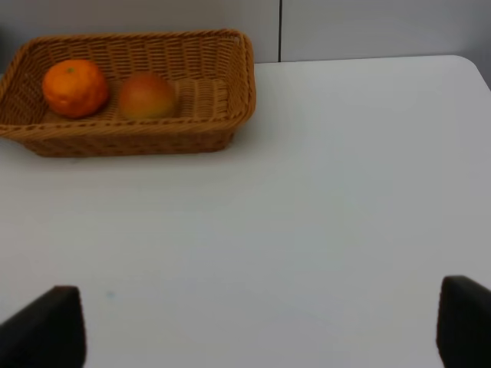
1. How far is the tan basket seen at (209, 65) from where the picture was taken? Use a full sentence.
The tan basket seen at (209, 65) lies at roughly 59.5 cm from the camera.
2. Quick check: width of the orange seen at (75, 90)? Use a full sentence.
The width across the orange seen at (75, 90) works out to 6.9 cm.
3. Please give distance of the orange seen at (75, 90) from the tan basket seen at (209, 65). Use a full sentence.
The estimated distance from the tan basket seen at (209, 65) to the orange seen at (75, 90) is 16.8 cm.
